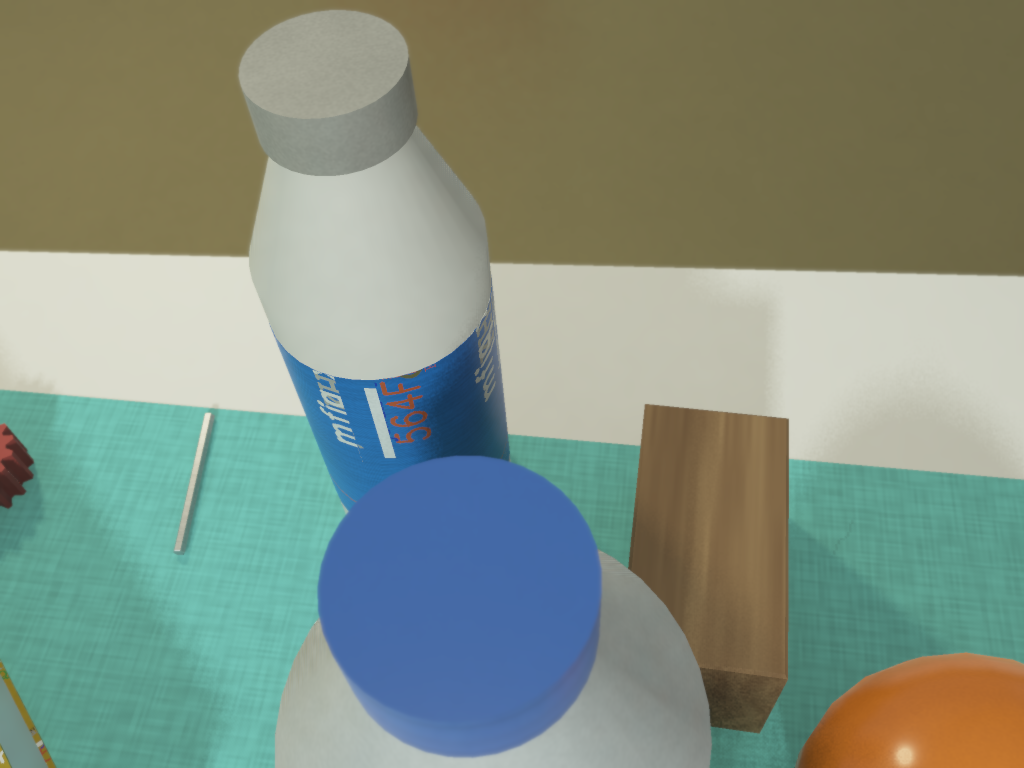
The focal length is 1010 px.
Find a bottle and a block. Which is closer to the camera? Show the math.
Bottle: pixel (369, 255), depth ≈ 19.1 cm
Block: pixel (719, 549), depth ≈ 23.8 cm
Compare the depths: 19.1 < 23.8
Closer to the camera: bottle
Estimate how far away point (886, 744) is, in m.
0.19
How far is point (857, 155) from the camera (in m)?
1.38
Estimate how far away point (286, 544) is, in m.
0.29
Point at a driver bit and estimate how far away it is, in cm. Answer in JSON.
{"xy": [194, 485], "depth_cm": 30.2}
